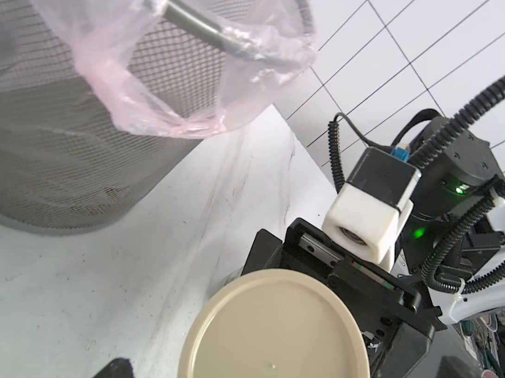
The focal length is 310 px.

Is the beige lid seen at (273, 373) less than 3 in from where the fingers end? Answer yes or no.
yes

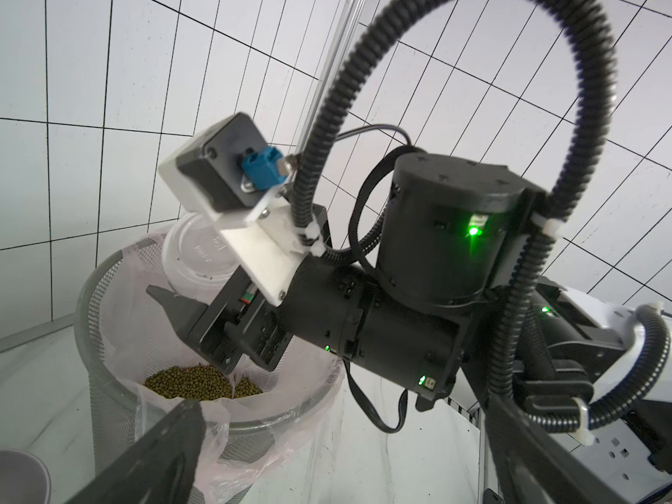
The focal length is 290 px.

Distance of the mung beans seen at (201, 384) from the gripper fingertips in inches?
15.7 in

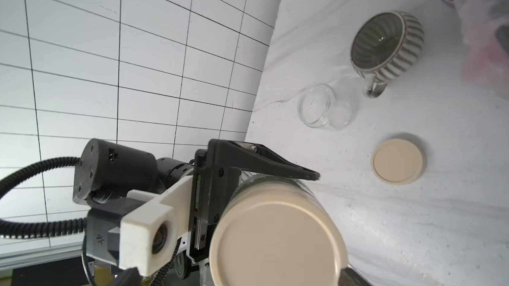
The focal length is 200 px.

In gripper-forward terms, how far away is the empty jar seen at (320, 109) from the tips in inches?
13.9 in

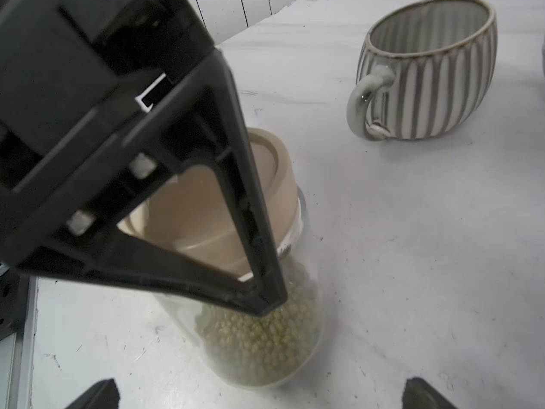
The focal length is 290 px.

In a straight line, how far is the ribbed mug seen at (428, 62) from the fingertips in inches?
9.0 in

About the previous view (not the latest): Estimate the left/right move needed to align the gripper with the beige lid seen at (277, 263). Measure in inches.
right 0.9 in

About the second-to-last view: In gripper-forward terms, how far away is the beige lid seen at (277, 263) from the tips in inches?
0.7 in

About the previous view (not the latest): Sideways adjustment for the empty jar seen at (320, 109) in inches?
right 6.5 in

